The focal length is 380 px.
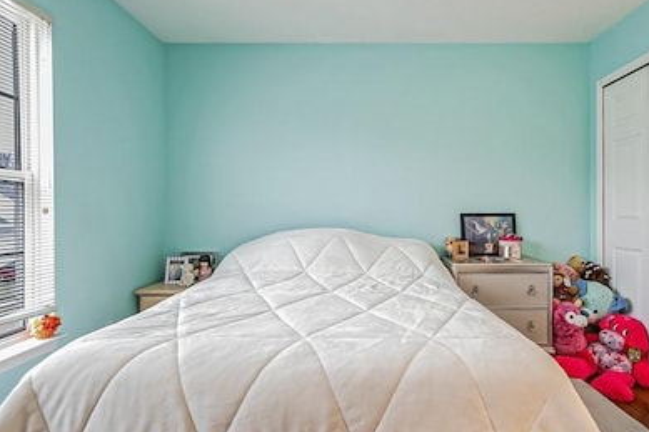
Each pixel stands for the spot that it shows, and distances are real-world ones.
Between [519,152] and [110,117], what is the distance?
2814 millimetres

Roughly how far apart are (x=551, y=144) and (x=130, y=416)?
3031 mm

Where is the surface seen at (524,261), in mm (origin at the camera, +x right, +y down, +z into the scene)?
(1514, 337, 2623)

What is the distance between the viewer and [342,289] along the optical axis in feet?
7.05

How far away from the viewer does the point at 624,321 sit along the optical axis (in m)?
2.15

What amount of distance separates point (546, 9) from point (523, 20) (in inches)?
7.0

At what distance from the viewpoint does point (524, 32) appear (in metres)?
2.58

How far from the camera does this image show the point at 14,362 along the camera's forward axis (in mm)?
1952

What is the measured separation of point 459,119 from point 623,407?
2182 mm

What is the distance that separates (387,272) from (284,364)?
1.45 metres

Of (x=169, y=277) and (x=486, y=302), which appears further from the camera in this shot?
(x=169, y=277)

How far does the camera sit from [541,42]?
272 centimetres

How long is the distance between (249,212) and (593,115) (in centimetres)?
281

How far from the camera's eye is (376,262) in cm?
255

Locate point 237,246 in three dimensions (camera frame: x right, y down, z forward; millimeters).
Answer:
(-611, 231, 3163)

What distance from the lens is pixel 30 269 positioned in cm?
214

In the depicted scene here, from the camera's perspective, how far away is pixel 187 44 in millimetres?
3238

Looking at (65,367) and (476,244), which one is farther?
(476,244)

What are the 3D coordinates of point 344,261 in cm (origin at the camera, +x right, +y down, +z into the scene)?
(17, 30, 257)

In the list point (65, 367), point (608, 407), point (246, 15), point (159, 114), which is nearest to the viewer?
point (65, 367)

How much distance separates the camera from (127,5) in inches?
108

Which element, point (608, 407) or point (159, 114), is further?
point (159, 114)

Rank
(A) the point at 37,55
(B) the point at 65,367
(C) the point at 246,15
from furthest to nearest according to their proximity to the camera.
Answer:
(C) the point at 246,15, (A) the point at 37,55, (B) the point at 65,367
